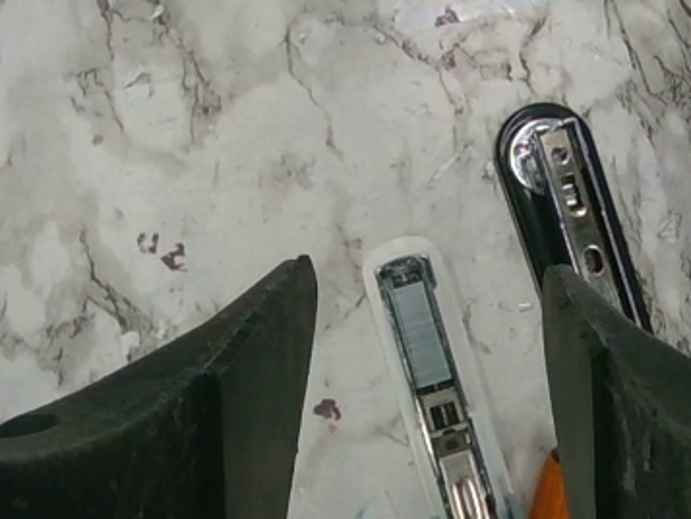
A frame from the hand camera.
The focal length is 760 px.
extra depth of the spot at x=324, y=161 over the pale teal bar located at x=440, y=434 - 1.5 in.
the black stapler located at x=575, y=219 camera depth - 9.7 in.
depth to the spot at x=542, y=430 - 10.7 in.
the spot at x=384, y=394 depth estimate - 11.0 in.
